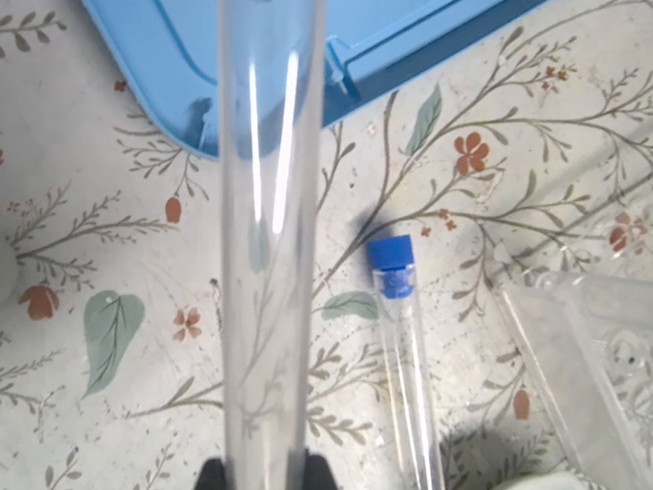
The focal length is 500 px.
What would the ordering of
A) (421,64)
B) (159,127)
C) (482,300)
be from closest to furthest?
(159,127) < (421,64) < (482,300)

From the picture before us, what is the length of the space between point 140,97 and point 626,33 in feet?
0.669

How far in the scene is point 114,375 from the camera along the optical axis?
168 millimetres

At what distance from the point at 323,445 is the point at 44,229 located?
4.80 inches

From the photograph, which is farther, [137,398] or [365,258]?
[365,258]

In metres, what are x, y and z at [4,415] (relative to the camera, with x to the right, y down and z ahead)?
(-0.106, 0.052, 0.158)

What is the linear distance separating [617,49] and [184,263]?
0.198m

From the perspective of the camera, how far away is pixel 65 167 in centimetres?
16.0

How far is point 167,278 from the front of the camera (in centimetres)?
17.2

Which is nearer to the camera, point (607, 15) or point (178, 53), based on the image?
point (178, 53)

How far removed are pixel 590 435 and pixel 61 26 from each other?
23.0 cm

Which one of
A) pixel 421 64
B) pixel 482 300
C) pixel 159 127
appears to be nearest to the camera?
pixel 159 127

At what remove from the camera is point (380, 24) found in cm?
18.7

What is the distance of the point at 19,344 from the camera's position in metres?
0.158

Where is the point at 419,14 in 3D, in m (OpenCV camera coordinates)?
(0.034, -0.083, 0.191)

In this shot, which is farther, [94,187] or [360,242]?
[360,242]

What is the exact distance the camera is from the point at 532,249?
216mm

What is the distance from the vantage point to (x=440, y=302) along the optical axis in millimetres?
204

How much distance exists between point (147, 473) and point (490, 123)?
0.580ft

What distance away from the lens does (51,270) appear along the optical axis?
16.0 centimetres

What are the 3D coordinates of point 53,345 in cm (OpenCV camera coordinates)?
(-9.2, 3.2, 16.1)

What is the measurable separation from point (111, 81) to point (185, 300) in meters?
0.076

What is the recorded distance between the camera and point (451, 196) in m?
0.204
